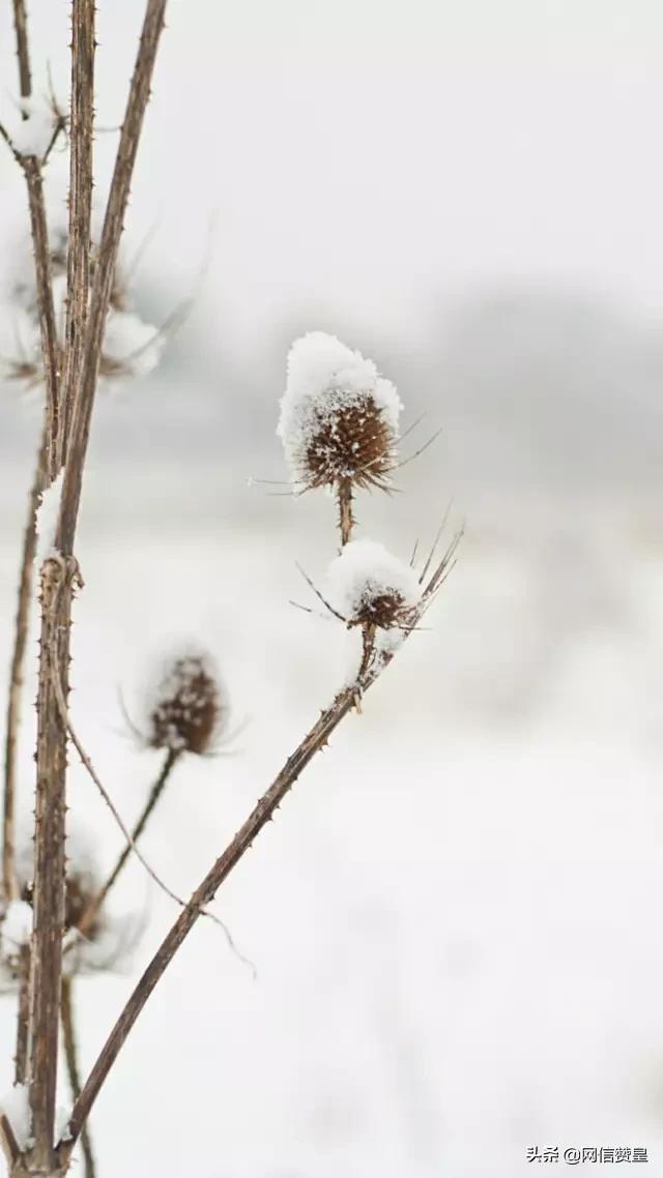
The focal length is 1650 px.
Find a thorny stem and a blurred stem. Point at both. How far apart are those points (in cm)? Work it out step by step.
Thorny stem: at (240, 848), depth ≈ 61.8 cm
Blurred stem: at (135, 837), depth ≈ 82.8 cm
Offset across the image ≈ 7.1 cm
Depth offset = 82.8 - 61.8 = 21.0 cm
Total distance = sqrt(offset across the image^2 + depth offset^2) = sqrt(7.1^2 + 21.0^2) = 22.2 cm
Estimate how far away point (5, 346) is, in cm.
91.6
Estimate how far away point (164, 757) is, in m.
0.932
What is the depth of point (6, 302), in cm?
93.1
